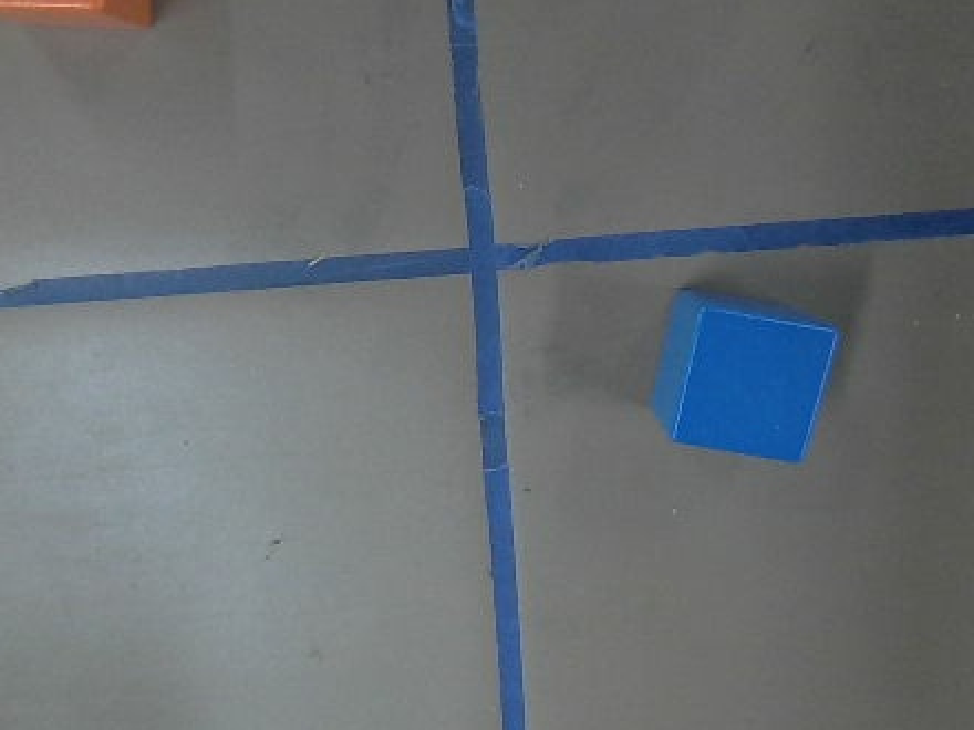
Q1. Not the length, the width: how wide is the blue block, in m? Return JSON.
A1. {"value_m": 0.057}

